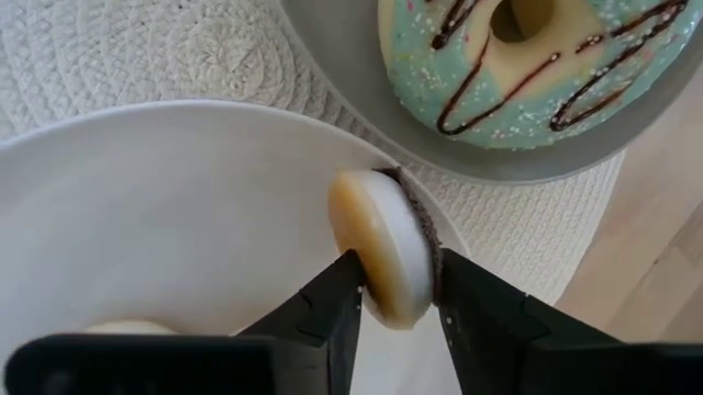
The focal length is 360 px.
- Which is closer to where the photo was taken from, the grey plate located at column 363, row 99 or the small donut?
A. the small donut B. the grey plate
- A.
- Please estimate the real-world length of the small donut, taking its longest visible dimension.
A. 5.8 inches B. 3.1 inches C. 1.7 inches
- C.
- depth of the white plate located at column 165, row 209
A. 4.4 inches B. 2.7 inches
- A.
- What's the actual width across the small donut? In inches, please.
- 0.7 inches
